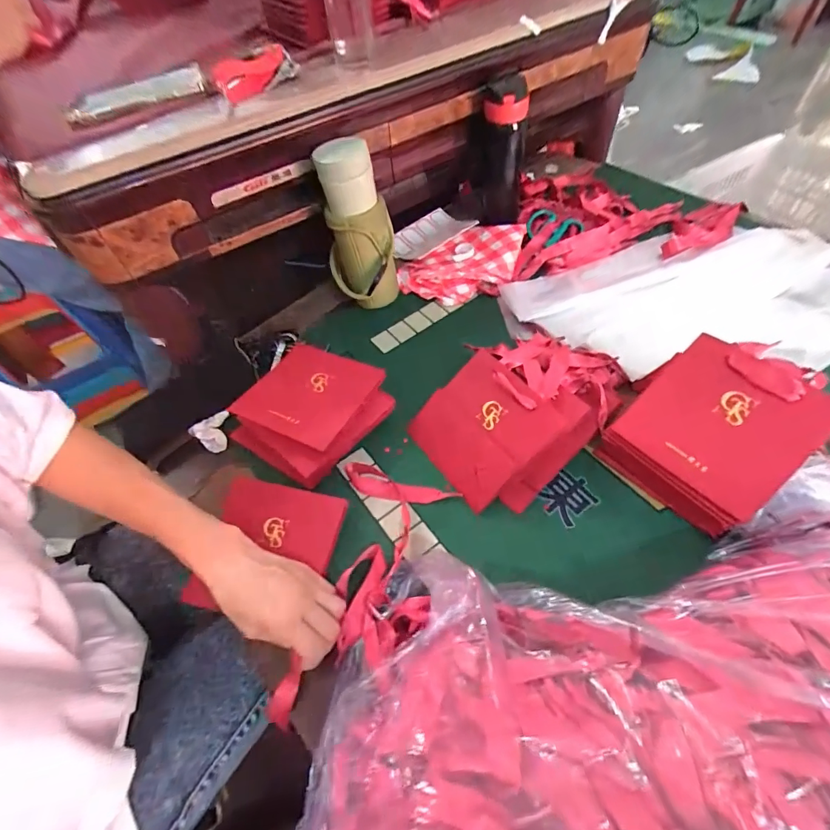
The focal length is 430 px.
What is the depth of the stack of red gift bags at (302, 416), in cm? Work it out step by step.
Edge pixels: (260, 459), (359, 362)
Physical size ≈ 17.5 cm
Size in pixels = √((359 − 260)² + (459 − 362)²) = 139 px
Distance = focal length × physical size / size in pixels = 430 × 17.5 / 139 = 54.1 cm
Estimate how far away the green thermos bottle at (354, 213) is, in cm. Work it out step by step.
Edge pixels: (342, 137), (372, 309)
Physical size ≈ 24.6 cm
Size in pixels = √((372 − 342)² + (309 − 137)²) = 175 px
Distance = focal length × physical size / size in pixels = 430 × 24.6 / 175 = 60.4 cm
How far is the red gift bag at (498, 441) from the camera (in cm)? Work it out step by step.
Edge pixels: (460, 495), (569, 393)
Physical size ≈ 17.4 cm
Size in pixels = √((569 − 460)² + (495 − 393)²) = 149 px
Distance = focal length × physical size / size in pixels = 430 × 17.4 / 149 = 50.2 cm
